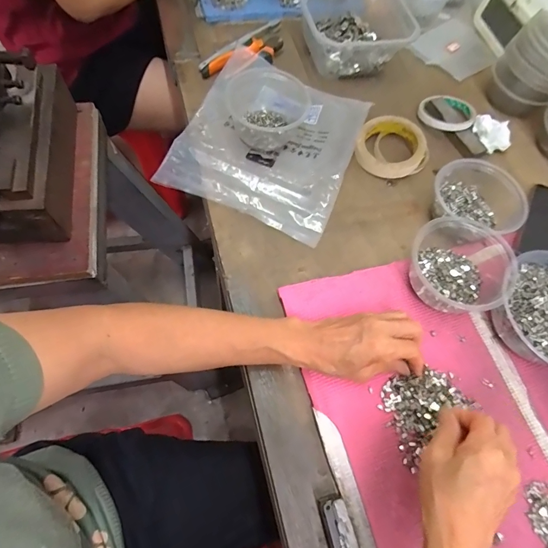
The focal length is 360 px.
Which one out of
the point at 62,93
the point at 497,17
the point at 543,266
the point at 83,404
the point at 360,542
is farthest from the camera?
the point at 83,404

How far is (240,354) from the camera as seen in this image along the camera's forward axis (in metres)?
0.371

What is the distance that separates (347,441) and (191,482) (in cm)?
26.5

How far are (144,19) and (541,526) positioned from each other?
0.971m

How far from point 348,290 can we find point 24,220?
39.2cm

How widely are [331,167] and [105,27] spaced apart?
542mm

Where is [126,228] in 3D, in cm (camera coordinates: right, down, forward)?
(-50.4, -15.6, 124.2)

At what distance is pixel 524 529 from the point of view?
1.161ft

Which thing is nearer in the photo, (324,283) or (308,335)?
(308,335)

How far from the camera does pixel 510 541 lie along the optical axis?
0.349 meters

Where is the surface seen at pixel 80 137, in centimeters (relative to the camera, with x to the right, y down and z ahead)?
(-28.6, -20.2, 53.7)

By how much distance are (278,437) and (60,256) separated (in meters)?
0.352

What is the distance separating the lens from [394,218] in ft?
1.646

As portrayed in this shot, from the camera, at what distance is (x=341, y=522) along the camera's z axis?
0.328 m

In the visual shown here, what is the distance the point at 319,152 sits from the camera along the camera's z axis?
52.7cm

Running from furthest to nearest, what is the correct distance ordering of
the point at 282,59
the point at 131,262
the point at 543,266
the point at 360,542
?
the point at 131,262 → the point at 282,59 → the point at 543,266 → the point at 360,542

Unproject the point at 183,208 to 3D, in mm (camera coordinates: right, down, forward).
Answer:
(-301, -216, 1206)

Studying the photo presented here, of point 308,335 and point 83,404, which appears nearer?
point 308,335

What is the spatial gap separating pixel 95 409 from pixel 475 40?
4.035 ft

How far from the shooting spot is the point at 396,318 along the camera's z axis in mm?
385

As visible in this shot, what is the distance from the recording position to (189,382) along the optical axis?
1043mm

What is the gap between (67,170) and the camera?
0.482m
